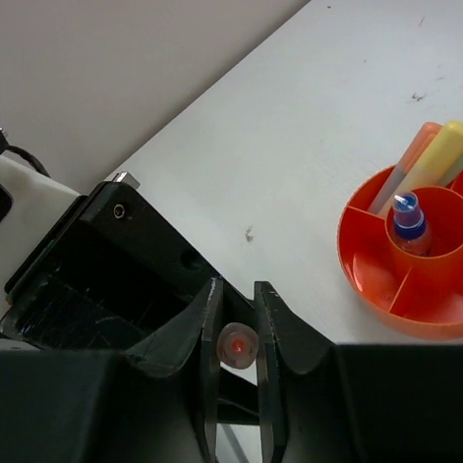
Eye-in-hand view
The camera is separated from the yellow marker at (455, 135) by 0.282 m.
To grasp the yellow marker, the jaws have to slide right.
